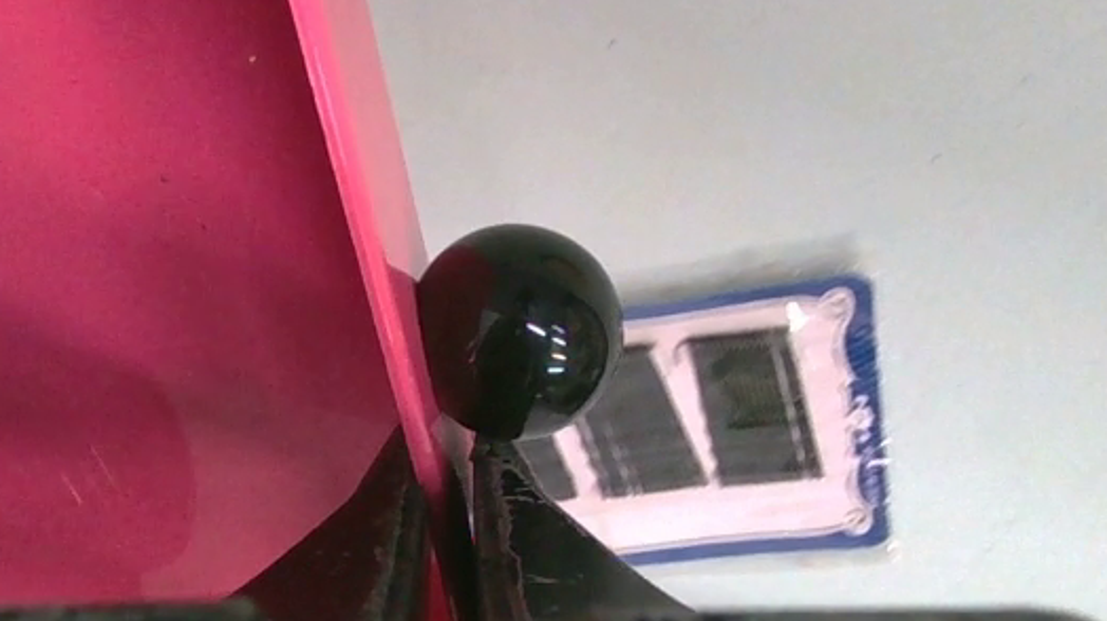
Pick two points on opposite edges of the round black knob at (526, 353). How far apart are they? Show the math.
True span ≈ 2.9 cm
Endpoints: (505, 225), (540, 433)
Span in pixels = √((540 - 505)² + (433 - 225)²) = 211 px
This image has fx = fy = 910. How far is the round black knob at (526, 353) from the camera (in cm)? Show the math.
Distance from the camera = focal length · true span / span in pixels = 910 · 2.9 / 211 = 12.5 cm
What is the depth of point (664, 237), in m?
0.19
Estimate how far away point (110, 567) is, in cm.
18.1
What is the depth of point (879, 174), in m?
0.18
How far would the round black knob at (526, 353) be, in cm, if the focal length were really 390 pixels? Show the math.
Distance from the camera = focal length · true span / span in pixels = 390 · 2.9 / 211 = 5.4 cm
